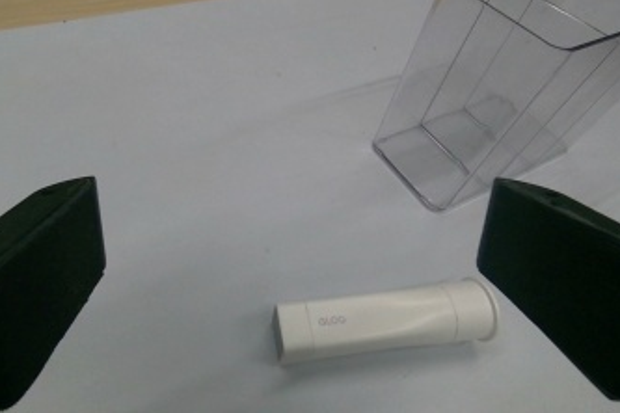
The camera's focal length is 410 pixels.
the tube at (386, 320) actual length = 9.0 cm
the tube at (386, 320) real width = 2.2 cm
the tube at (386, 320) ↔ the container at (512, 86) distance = 10.8 cm
